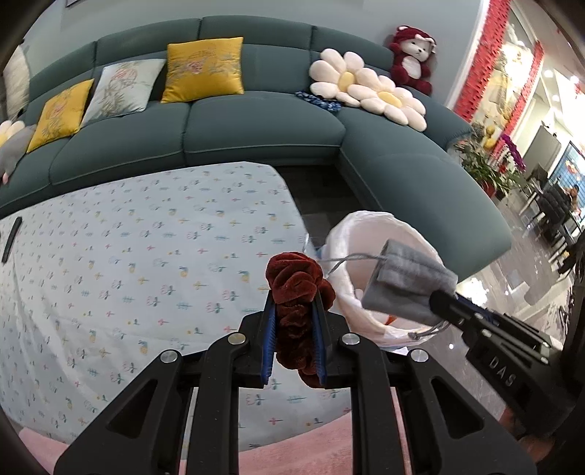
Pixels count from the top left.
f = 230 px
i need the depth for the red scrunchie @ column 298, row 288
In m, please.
0.104 m.
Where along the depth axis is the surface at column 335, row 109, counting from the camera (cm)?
102.4 cm.
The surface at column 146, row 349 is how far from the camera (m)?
0.229 m.
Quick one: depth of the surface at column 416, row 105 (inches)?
43.9 in.
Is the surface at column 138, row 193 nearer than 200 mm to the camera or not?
No.
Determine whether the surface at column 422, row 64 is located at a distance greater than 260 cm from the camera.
No.
